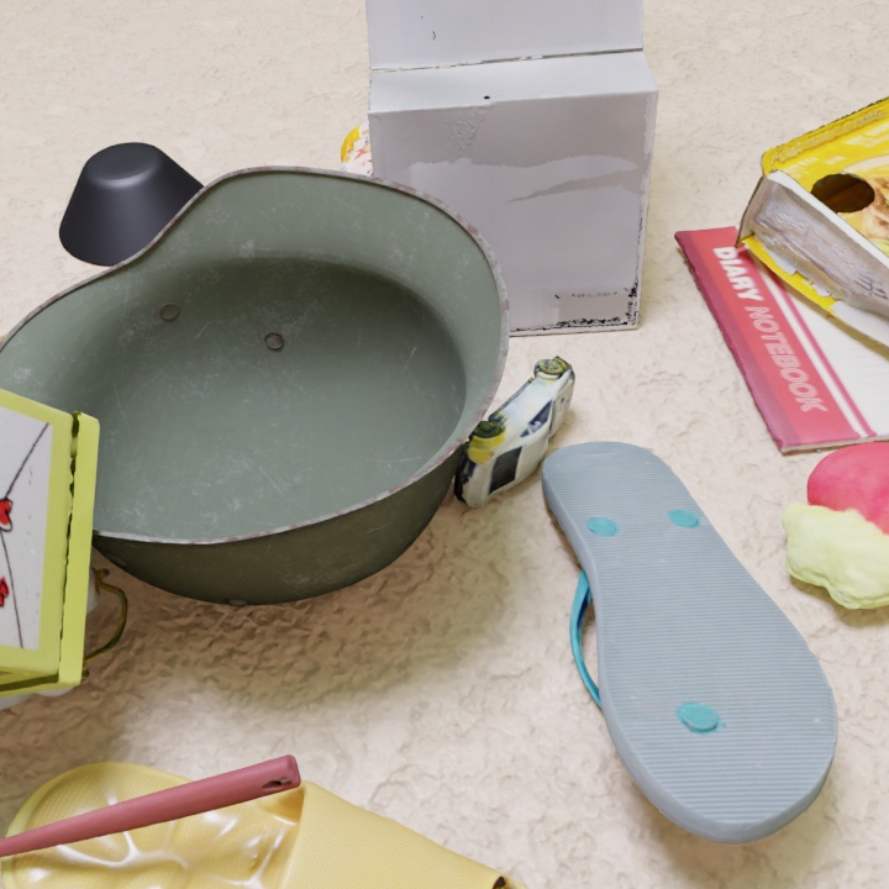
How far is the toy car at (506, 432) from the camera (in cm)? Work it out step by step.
Edges: (575, 374), (456, 498)
Physical size ~ 9.7 cm
Size in the image = sqrt((575 - 456)**2 + (498 - 374)**2) = 172 px
Focal length ~ 1130 px
Distance from the camera = focal length * physical size / size in the image = 1130 * 9.7 / 172 = 63.7 cm
